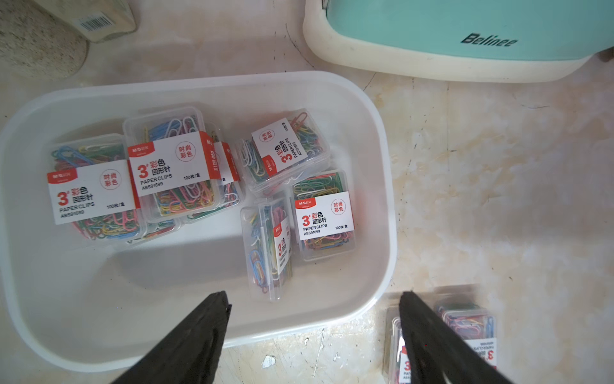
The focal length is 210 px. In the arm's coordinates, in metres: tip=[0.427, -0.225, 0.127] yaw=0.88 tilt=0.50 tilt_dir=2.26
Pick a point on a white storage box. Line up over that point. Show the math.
White storage box: pixel (97, 301)
Going straight down, the gripper lands at: (298, 249)
Error right in the image ≈ -0.154 m
Error up in the image ≈ -0.030 m
Image right, in the arm's axes = (cos(yaw), sin(yaw)) = (cos(0.88), sin(0.88)) = (0.637, 0.771)
Image up, in the arm's axes = (-sin(yaw), cos(yaw)) = (-0.771, 0.637)
Move = error right × image right + error up × image up = -0.154 × (0.637, 0.771) + (-0.030) × (-0.771, 0.637) = (-0.075, -0.138) m
New position = tip + move = (0.427, -0.225) + (-0.075, -0.138) = (0.352, -0.363) m
Distance to move = √((-0.075)² + (-0.138)²) = 0.157 m
Lined up to begin with (within 0.02 m)? 0.157 ≥ 0.02, so no
